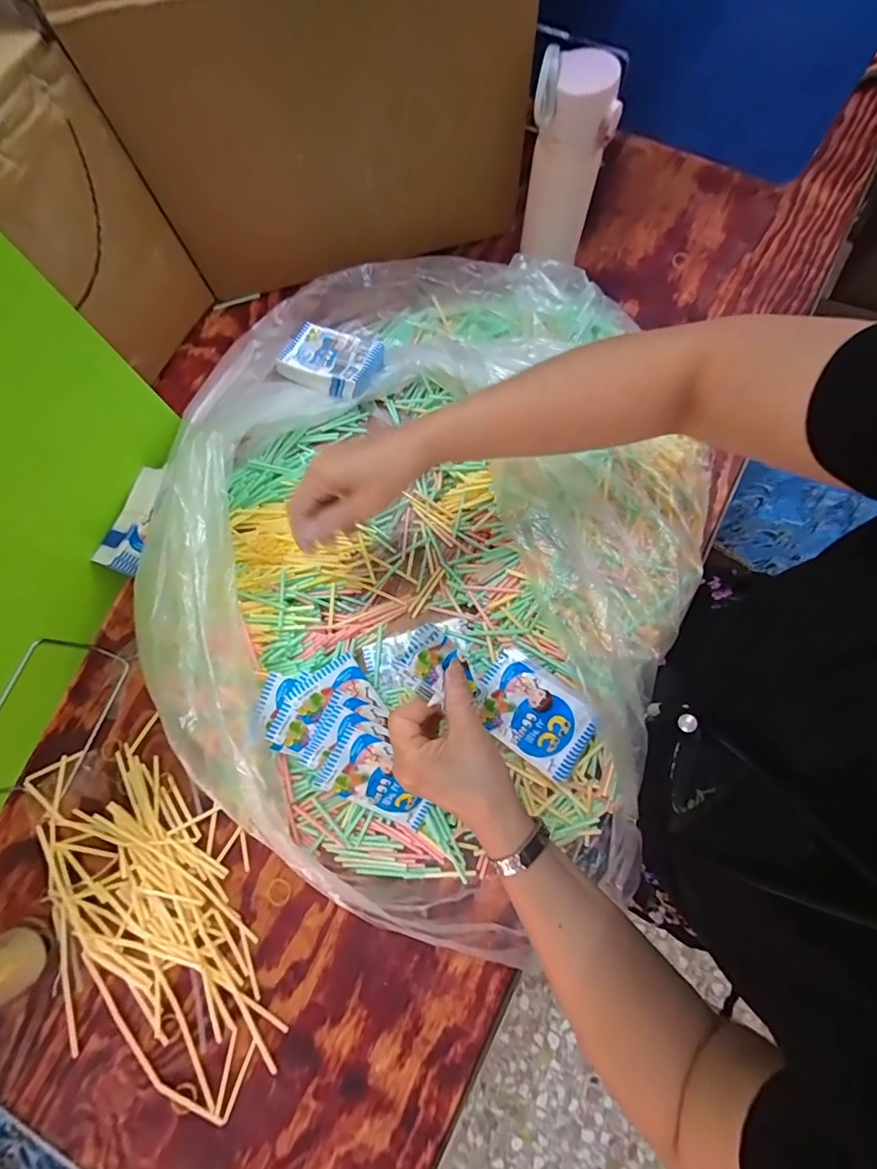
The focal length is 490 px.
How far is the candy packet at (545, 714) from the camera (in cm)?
44.4
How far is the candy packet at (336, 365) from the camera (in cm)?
55.7
